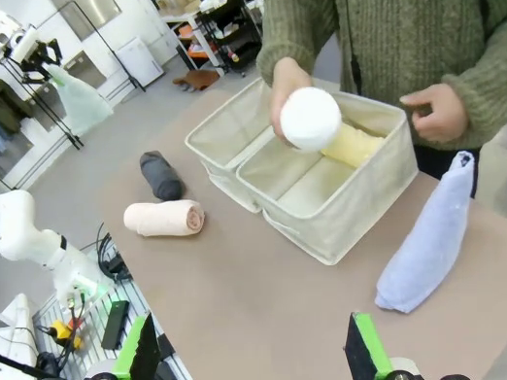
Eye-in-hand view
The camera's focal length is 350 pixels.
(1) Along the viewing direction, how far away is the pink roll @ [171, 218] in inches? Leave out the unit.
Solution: 30.8
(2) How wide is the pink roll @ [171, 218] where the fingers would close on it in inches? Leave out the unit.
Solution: 3.0
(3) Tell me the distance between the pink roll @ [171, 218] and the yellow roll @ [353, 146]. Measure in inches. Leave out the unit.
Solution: 16.6
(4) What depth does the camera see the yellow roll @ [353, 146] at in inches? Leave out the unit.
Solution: 26.1
